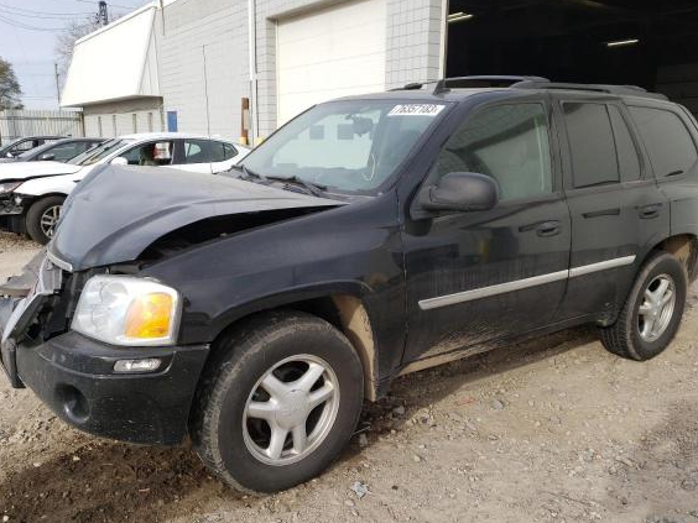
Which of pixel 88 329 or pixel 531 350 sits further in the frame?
pixel 531 350

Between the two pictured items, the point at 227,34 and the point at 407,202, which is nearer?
the point at 407,202

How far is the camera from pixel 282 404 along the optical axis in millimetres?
2694

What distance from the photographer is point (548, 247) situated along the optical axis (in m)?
3.55

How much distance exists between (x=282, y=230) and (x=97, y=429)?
3.56 ft

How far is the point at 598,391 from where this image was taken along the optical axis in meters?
4.03

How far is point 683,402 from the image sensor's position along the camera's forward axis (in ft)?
12.8

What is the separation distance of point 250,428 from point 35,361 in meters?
0.95

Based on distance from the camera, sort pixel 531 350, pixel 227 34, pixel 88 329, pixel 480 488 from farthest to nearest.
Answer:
pixel 227 34 > pixel 531 350 > pixel 480 488 > pixel 88 329

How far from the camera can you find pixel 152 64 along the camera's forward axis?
22292mm

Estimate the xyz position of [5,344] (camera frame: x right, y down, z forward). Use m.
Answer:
(-1.52, 0.37, 2.78)

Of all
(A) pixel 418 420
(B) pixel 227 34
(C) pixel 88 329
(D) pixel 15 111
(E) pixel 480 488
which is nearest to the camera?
(C) pixel 88 329

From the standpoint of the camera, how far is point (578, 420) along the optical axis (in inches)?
143

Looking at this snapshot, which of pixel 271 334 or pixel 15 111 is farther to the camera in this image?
pixel 15 111

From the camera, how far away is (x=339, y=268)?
2.75m

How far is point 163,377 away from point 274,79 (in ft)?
42.6

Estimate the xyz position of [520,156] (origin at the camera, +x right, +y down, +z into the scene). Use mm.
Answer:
(968, -593, 3542)

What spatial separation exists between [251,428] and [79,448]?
103 centimetres

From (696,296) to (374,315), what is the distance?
4.76 meters

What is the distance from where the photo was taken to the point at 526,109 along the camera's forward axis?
143 inches

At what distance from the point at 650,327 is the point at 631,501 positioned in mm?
1926

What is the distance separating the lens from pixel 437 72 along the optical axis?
1010 cm

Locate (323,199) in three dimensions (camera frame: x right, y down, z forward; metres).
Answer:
(-0.12, -0.30, 3.00)
